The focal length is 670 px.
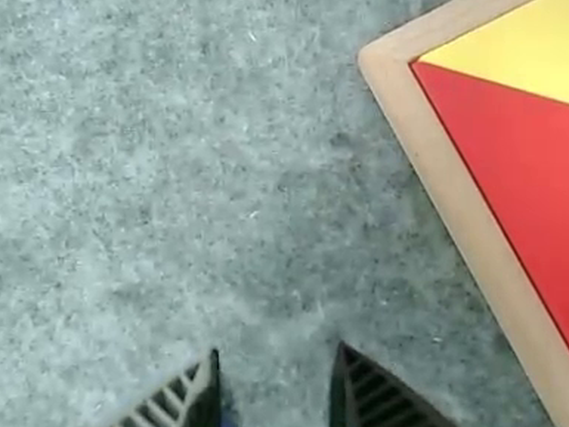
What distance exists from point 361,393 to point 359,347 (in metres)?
0.060

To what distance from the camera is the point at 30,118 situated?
0.665ft

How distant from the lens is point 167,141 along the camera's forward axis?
197 millimetres

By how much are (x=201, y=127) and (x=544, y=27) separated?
98 millimetres

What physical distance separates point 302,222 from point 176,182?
0.126ft

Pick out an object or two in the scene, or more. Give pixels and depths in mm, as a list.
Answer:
- grey carpet [39,124]: 202 mm
- square wooden tray [512,300]: 174 mm

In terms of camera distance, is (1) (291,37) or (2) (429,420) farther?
(1) (291,37)

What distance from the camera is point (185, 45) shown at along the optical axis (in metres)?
0.205

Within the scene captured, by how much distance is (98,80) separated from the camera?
20.4cm

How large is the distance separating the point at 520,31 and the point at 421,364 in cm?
9.4

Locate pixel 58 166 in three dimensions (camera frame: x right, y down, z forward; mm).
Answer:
(-66, -14, 198)

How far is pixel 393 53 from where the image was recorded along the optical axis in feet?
0.632

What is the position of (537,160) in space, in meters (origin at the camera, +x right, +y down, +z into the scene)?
(0.066, -0.014, 0.178)

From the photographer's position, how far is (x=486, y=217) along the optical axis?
0.178 m

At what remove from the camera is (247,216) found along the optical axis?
19.0 cm

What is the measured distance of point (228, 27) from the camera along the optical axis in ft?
0.673

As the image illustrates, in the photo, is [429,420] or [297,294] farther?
[297,294]
